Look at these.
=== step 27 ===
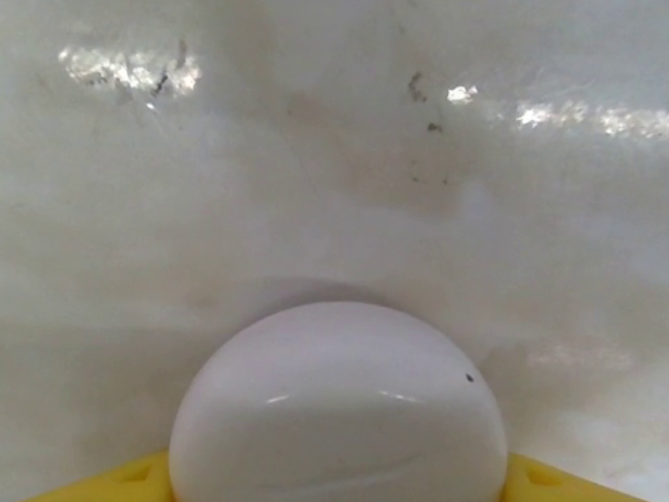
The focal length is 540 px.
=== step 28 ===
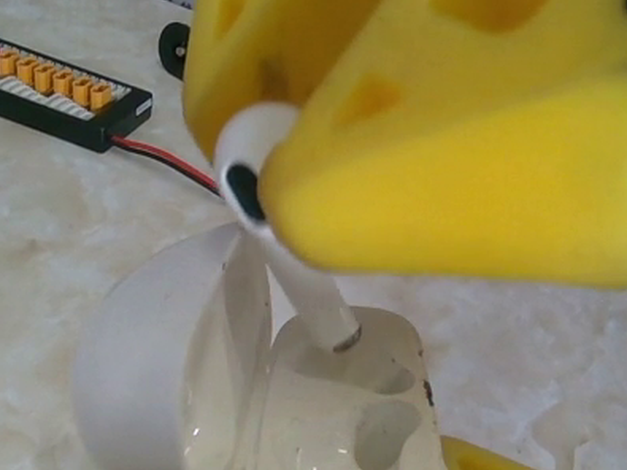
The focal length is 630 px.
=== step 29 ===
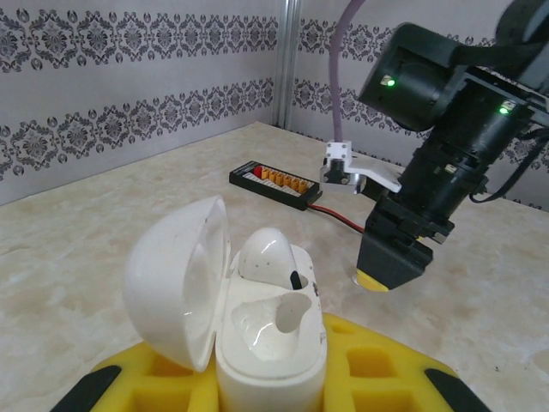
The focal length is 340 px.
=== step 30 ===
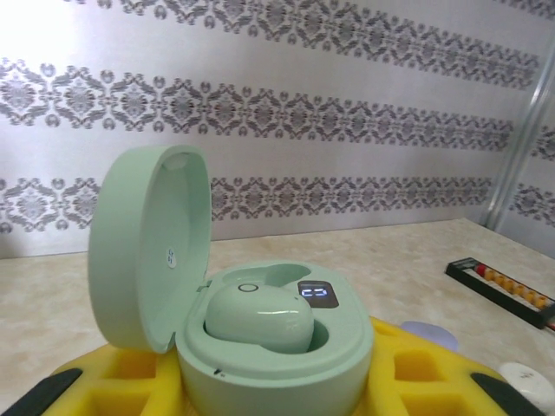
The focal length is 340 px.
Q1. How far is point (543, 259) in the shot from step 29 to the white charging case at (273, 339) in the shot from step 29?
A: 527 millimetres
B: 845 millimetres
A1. A

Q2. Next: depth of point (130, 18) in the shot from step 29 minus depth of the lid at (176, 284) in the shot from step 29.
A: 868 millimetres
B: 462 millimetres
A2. B

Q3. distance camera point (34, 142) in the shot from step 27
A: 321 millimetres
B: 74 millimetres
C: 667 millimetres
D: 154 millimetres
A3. B

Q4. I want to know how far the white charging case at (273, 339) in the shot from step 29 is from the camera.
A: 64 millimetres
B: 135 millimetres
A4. A

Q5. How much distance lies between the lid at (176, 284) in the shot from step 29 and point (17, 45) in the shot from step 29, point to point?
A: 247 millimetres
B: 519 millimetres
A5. B

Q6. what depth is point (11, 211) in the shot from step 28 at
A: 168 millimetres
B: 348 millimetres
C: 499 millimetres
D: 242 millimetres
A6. B

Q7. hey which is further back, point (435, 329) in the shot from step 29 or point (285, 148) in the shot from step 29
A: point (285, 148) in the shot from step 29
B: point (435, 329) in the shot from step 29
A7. A

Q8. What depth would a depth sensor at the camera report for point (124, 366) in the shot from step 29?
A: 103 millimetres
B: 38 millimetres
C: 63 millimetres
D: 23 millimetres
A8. C

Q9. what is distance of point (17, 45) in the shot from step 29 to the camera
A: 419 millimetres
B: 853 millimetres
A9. A

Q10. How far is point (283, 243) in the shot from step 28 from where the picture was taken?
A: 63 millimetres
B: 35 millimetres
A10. A

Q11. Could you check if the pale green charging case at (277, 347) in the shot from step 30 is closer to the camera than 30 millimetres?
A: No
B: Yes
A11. A

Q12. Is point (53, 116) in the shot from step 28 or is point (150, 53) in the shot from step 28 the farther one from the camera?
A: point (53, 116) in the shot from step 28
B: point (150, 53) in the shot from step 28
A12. B

